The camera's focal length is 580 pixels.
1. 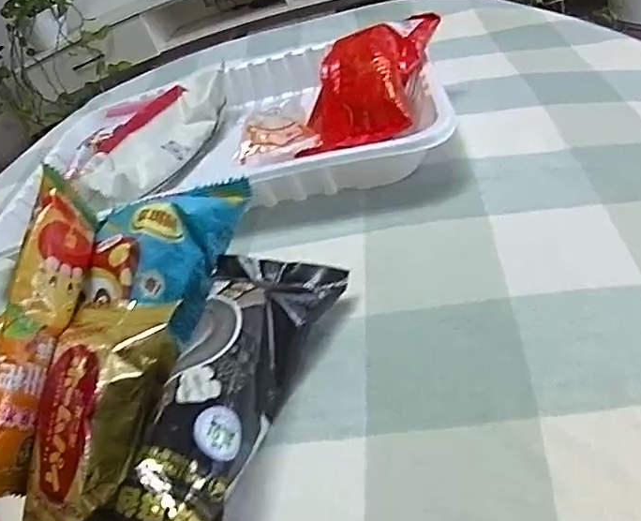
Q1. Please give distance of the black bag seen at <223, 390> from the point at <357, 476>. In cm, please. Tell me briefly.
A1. Looks like 4.6 cm.

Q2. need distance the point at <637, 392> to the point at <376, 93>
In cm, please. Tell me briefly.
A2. About 19.0 cm apart.

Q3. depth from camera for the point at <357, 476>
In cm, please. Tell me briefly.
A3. Looks like 15.7 cm.

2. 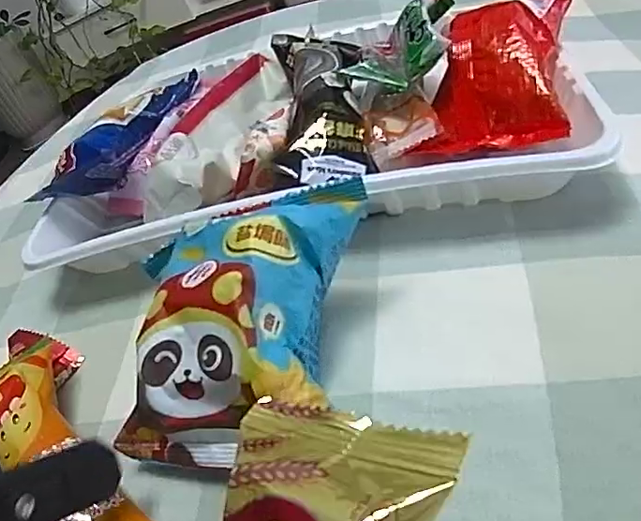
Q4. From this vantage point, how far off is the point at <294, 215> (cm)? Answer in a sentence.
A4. The depth is 17.1 cm.

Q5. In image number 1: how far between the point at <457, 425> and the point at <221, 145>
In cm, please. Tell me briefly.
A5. Roughly 26.6 cm in a straight line.

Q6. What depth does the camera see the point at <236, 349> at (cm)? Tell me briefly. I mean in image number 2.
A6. Depth: 14.8 cm.

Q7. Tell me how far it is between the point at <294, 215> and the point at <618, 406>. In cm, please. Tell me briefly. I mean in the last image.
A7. Roughly 10.9 cm.

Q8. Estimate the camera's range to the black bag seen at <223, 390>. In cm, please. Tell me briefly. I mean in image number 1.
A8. Around 15.7 cm.

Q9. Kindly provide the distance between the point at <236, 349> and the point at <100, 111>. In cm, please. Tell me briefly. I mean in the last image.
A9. About 40.9 cm, straight-line.

